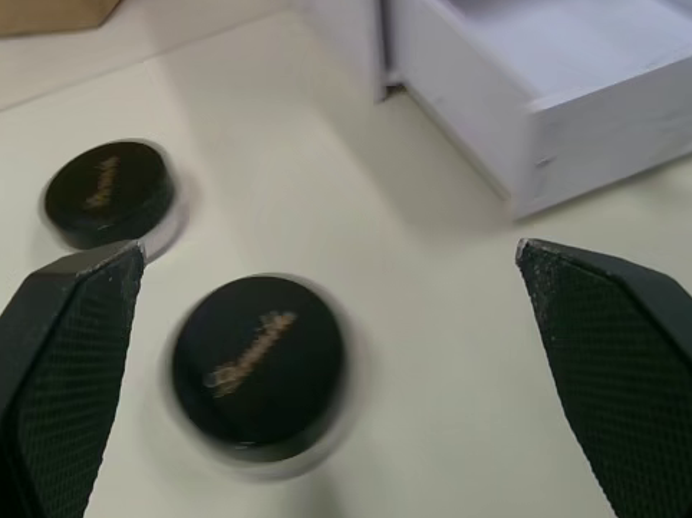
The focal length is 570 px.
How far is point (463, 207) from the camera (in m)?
0.204
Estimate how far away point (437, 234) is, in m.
0.197
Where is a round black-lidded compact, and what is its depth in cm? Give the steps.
Pixel: (260, 352)
Edges: (238, 466), (281, 277)
Size in pixels = √((281 - 238)² + (466 - 277)²) = 194 px
Actual size ≈ 5.2 cm
Distance from the camera = focal length · actual size / size in pixels = 570 · 5.2 / 194 = 15.3 cm
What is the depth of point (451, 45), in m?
0.197
